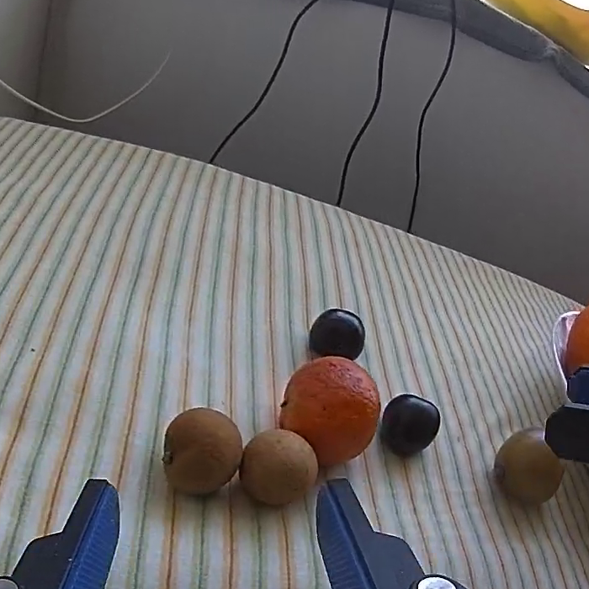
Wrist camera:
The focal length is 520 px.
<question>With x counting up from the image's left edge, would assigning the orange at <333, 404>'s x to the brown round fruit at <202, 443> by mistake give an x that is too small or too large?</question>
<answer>Too large</answer>
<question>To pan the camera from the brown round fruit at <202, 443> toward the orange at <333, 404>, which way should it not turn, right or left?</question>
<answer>Left</answer>
